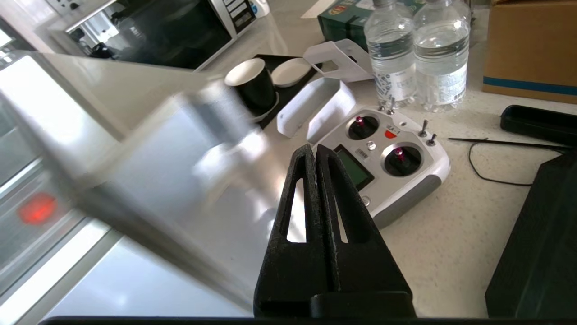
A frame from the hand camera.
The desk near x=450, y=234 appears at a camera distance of 349 mm.
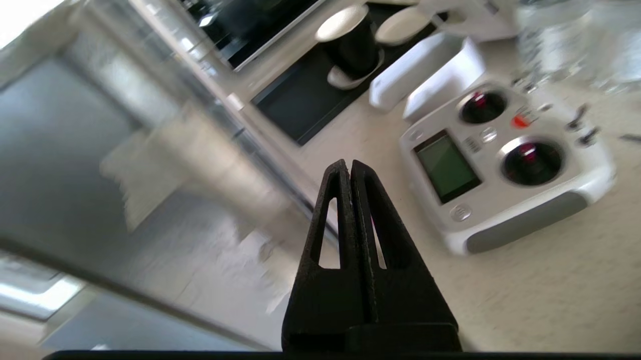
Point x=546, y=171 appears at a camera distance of 267 mm.
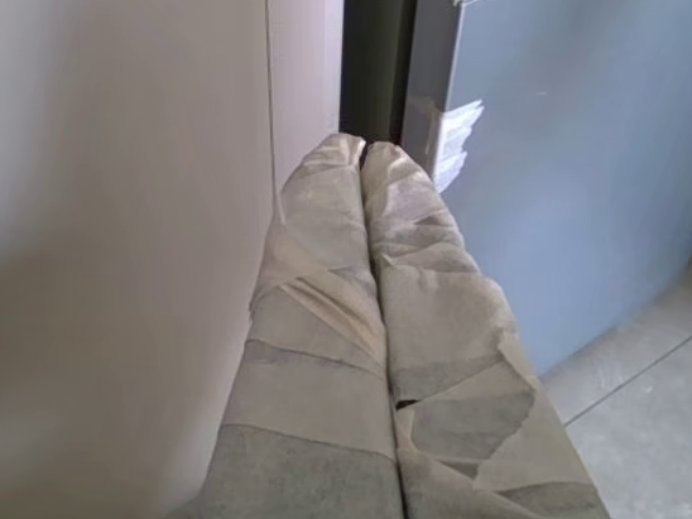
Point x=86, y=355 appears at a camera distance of 663 mm.
